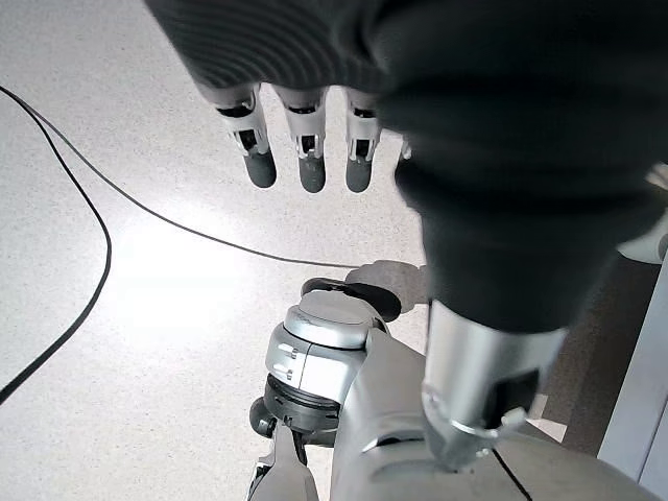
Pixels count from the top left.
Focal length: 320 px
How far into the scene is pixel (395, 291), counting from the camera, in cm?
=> I'd estimate 62 centimeters.
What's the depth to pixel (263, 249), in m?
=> The camera is 0.61 meters from pixel (263, 249).
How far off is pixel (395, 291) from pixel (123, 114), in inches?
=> Around 24 inches, point to point.
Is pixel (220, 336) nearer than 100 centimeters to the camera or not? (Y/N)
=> Y
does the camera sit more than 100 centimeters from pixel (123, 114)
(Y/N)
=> N
